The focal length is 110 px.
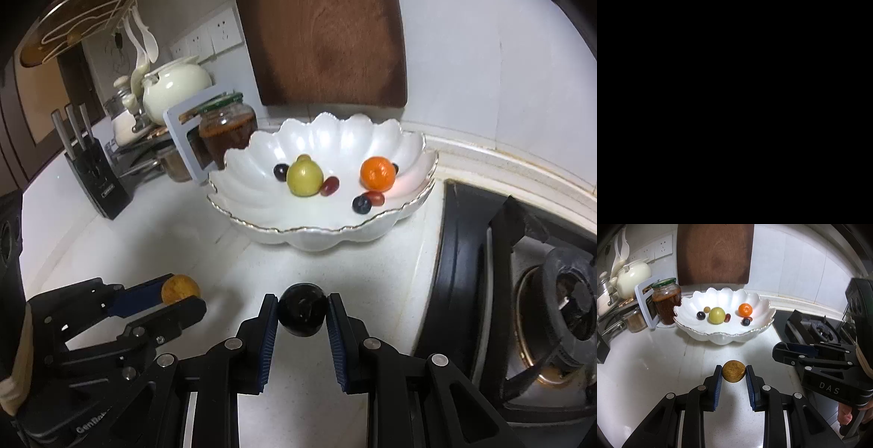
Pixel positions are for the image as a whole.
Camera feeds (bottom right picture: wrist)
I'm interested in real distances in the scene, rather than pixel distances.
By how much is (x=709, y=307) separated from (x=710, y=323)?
76mm

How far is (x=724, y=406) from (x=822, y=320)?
0.440m

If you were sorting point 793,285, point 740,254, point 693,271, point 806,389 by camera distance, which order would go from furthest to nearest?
point 793,285
point 693,271
point 740,254
point 806,389

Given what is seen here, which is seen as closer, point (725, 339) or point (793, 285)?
point (725, 339)

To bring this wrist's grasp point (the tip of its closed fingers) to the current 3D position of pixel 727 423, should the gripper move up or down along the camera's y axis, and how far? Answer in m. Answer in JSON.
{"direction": "down", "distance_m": 0.101}

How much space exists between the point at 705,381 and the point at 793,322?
1.028 feet

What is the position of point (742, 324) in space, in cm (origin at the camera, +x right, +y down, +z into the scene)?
(2.6, -4.7, 30.7)

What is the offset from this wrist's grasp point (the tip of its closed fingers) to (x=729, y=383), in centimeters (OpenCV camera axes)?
(-0.7, 4.6, 6.0)

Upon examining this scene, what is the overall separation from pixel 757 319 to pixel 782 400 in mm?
278

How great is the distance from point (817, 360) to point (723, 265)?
0.377 metres

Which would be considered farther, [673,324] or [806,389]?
[673,324]

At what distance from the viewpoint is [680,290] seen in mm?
280

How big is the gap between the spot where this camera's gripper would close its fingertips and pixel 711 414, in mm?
97

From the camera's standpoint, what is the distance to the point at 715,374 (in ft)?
0.332

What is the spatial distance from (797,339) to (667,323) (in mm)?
416

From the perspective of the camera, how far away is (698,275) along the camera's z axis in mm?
317

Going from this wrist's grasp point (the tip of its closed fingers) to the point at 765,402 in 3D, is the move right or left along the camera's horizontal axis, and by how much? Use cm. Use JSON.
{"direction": "right", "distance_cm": 2.4}

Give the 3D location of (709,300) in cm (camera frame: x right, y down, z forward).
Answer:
(-9.2, -14.8, 36.7)

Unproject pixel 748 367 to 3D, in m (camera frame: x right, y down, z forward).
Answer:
(0.016, 0.029, 0.114)

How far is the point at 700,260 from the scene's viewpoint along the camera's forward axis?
277 millimetres

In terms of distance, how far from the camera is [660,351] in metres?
0.231

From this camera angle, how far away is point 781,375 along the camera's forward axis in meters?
0.204

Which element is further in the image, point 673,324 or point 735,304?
point 735,304

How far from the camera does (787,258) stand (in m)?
0.296

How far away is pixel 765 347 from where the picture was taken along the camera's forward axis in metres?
0.262

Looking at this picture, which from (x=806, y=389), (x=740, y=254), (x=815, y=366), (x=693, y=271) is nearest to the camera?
(x=815, y=366)

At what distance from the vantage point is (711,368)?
21.2cm
